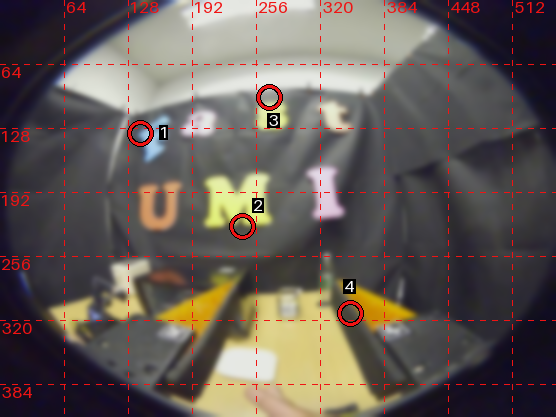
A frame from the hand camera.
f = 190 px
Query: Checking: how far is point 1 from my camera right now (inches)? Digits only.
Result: 39.9
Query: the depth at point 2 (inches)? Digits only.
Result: 35.8
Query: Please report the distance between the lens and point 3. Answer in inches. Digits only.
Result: 42.1
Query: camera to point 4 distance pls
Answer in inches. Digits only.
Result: 3.6
